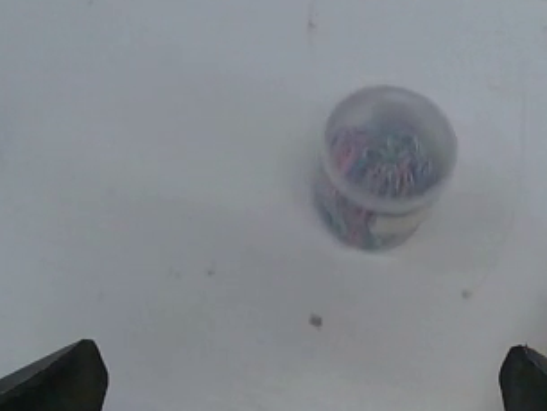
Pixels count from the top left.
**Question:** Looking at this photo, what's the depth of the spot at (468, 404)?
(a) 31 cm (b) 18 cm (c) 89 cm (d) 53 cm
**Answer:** (a)

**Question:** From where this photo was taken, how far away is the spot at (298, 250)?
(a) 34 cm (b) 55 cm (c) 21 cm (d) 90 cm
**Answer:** (a)

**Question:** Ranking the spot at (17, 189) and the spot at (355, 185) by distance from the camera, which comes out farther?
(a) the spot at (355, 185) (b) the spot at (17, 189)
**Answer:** (b)

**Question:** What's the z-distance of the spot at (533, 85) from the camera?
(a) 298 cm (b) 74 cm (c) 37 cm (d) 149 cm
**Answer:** (c)

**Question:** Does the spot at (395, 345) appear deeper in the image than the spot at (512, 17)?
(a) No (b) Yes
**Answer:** (a)

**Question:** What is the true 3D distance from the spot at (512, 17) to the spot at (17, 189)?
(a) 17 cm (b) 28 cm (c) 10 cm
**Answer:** (b)

